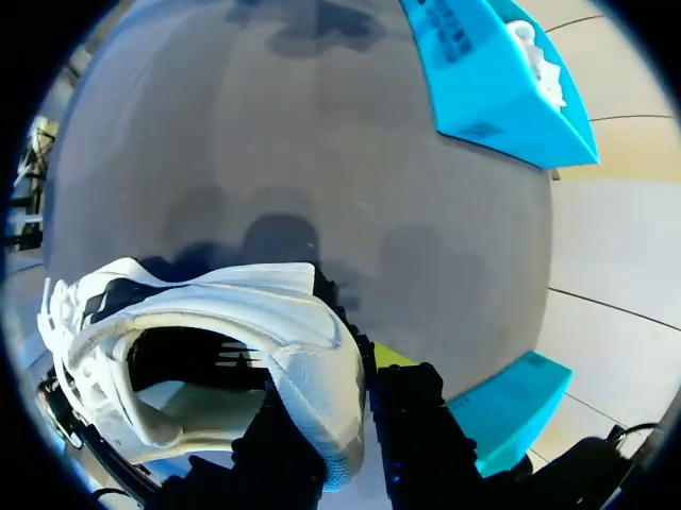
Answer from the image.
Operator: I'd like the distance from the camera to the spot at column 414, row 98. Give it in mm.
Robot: 210
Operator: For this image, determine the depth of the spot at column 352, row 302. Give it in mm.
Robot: 224
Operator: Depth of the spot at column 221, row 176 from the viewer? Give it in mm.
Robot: 169
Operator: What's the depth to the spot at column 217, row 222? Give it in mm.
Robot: 174
